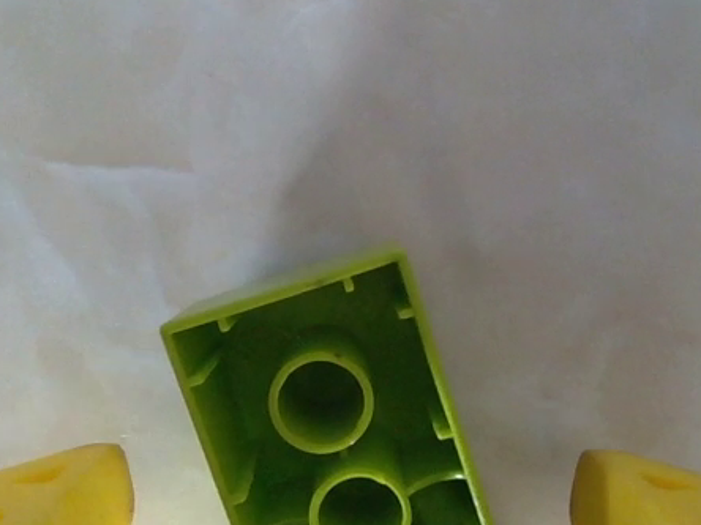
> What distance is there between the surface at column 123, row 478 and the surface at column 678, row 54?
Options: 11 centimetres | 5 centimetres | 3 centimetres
11 centimetres
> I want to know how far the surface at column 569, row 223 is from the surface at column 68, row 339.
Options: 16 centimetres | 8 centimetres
8 centimetres
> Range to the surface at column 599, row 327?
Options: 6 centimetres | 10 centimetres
10 centimetres
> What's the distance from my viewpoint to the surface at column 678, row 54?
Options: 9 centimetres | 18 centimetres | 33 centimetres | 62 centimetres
9 centimetres
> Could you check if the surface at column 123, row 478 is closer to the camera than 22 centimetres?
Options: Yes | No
Yes
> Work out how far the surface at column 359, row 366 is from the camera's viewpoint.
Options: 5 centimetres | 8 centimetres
8 centimetres
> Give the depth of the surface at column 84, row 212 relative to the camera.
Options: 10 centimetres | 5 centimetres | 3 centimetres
10 centimetres
